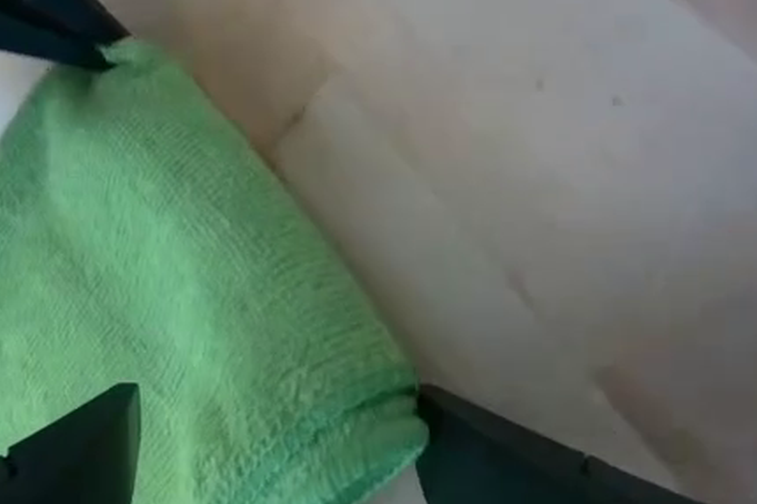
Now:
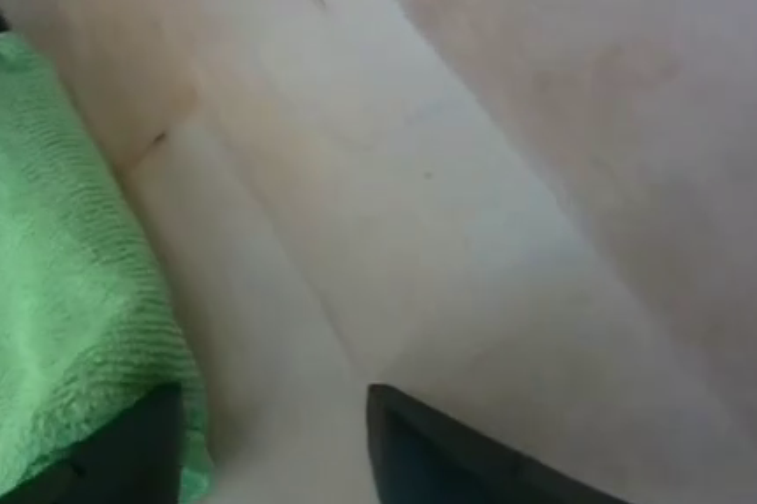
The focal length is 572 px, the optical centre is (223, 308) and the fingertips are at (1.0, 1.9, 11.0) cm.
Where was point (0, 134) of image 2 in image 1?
[139, 136]
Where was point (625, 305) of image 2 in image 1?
out of view
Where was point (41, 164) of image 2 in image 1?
[183, 156]
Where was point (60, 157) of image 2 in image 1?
[202, 146]
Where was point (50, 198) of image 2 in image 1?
[197, 187]
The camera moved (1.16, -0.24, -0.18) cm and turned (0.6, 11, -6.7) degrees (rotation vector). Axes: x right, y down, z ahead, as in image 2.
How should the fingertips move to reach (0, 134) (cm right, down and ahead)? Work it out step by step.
In image 1: (139, 136)
Lens distortion: small
Corrected for the turn = (139, 136) rotated by (-0.6, -11, 6.7) degrees = (45, 119)
Parallax in x = 45 - 0 = 45 px
Pixels from centre = 45 - 223 = -178 px
Depth = (focal length * move right - pixels from centre * move ahead) / parallax = (572 * 1.16 - (-178) * (-0.18)) / 45 = (663.52 - 32.04) / 45 = 631.48 / 45 = 14.0 cm
Right of the camera = (x - centre x) * depth / focal length = (0 - 223) * 14.0 / 572 = -5.5 cm
Down from the camera = (y - centre y) * depth / focal length = (134 - 308) * 14.0 / 572 = -4.3 cm
Offset = (right, down, depth) - fingertips = (-5.5, -4.3, 14.0) - (1.0, 1.9, 11.0) = (-6.5, -6.2, 3.0) cm
Between the fingers? no
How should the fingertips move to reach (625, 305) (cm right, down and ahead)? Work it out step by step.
In image 1: out of view, so can't triangulate
Estimated depth ~ 9.1 cm
Right of the camera = (x - centre x) * depth / focal length = (625 - 223) * 9.1 / 572 = 6.4 cm
Down from the camera = (y - centre y) * depth / focal length = (305 - 308) * 9.1 / 572 = 0.0 cm
Offset = (right, down, depth) - fingertips = (6.4, 0.0, 9.1) - (1.0, 1.9, 11.0) = (5.4, -1.9, -1.9) cm
Between the fingers? no
